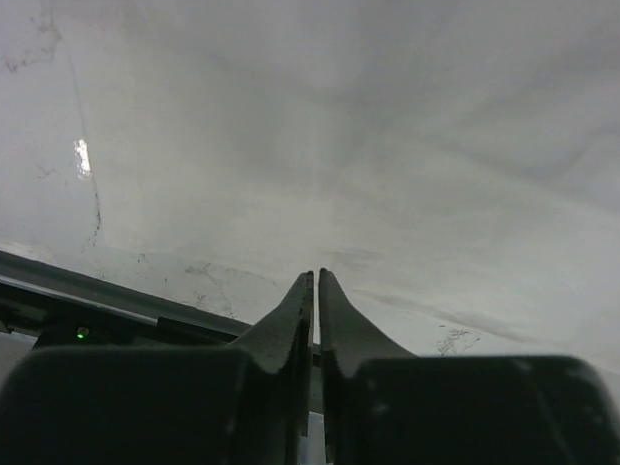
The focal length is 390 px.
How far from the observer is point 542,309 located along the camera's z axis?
0.207m

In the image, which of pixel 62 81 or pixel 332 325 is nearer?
pixel 332 325

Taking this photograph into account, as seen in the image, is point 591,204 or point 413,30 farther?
point 591,204

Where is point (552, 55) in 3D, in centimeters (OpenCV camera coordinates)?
(6.8, -5.0, 10.7)

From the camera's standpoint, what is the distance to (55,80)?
139mm

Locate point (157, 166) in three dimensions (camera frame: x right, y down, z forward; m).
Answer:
(-0.064, -0.028, 0.166)

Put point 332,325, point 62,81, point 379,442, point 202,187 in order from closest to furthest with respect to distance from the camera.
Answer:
point 379,442 → point 332,325 → point 62,81 → point 202,187

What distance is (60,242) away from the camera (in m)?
0.226

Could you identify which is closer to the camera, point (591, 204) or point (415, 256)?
point (591, 204)

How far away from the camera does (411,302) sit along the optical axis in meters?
0.221

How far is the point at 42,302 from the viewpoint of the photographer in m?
0.284

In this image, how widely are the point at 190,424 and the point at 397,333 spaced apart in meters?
0.239

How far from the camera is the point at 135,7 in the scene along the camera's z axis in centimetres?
11.5

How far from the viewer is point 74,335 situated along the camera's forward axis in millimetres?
283

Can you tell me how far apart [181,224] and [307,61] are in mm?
110

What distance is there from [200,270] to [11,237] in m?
0.112

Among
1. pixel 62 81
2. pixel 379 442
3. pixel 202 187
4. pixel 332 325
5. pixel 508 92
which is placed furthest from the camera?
pixel 202 187

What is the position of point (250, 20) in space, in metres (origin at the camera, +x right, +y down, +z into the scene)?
(-0.017, -0.061, 0.113)

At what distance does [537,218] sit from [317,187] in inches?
3.56

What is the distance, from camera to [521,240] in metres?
0.167

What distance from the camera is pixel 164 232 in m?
0.203

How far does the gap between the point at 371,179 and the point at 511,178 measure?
52 mm

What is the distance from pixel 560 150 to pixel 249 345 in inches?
4.76
